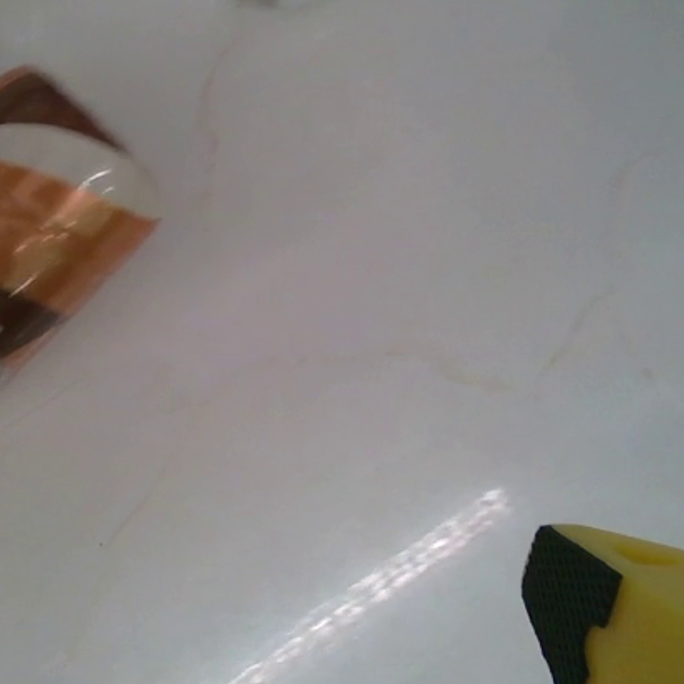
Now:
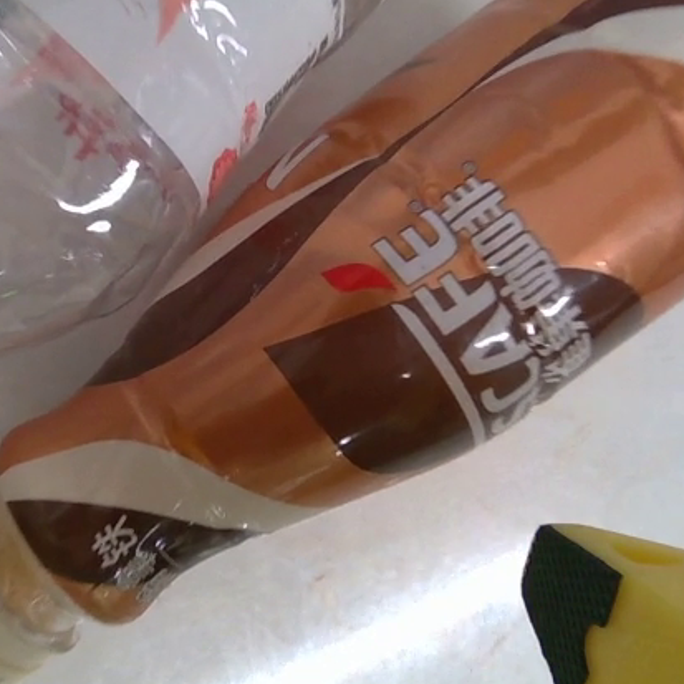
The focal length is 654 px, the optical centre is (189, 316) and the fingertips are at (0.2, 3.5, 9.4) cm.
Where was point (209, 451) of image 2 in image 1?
out of view
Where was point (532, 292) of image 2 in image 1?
out of view
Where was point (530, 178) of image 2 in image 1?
out of view
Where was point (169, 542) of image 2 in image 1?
out of view
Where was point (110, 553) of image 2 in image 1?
out of view
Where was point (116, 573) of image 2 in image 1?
out of view
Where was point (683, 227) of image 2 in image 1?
[27, 250]
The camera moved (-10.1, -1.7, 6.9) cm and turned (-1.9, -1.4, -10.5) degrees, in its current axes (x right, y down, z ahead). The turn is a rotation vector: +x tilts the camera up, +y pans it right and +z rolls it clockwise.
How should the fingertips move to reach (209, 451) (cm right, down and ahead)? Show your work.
In image 1: out of view, so can't triangulate
Depth by eye ≈ 9.2 cm
Right of the camera = (x − centre x) × depth ÷ focal length = (209 − 189) × 9.2 ÷ 654 = 0.3 cm
Down from the camera = (y − centre y) × depth ÷ focal length = (451 − 316) × 9.2 ÷ 654 = 1.9 cm
From the fingertips = (right, down, depth) − fingertips = (0.3, 1.9, 9.2) − (0.2, 3.5, 9.4) = (0.1, -1.6, -0.2) cm
Between the fingers? maybe
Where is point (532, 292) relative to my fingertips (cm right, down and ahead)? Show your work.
In image 1: out of view, so can't triangulate
Depth by eye ≈ 8.6 cm
Right of the camera = (x − centre x) × depth ÷ focal length = (532 − 189) × 8.6 ÷ 654 = 4.5 cm
Down from the camera = (y − centre y) × depth ÷ focal length = (292 − 316) × 8.6 ÷ 654 = -0.3 cm
From the fingertips = (right, down, depth) − fingertips = (4.5, -0.3, 8.6) − (0.2, 3.5, 9.4) = (4.3, -3.8, -0.8) cm
Between the fingers? no
